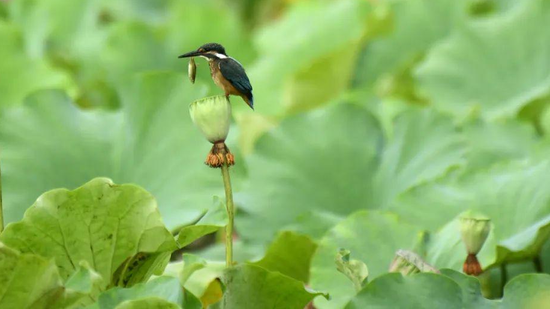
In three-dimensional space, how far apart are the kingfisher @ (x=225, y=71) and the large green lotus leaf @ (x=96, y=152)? It's about 76 cm.
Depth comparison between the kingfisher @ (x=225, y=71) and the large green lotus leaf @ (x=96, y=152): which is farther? The large green lotus leaf, by depth.
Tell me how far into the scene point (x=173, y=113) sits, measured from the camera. Roughly 307 cm.
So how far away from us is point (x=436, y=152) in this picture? I'd say 309 cm.
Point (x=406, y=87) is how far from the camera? It's 397 cm away.
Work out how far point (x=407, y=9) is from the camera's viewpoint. 421 cm or so.
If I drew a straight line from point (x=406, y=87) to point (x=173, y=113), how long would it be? 109 cm or so.
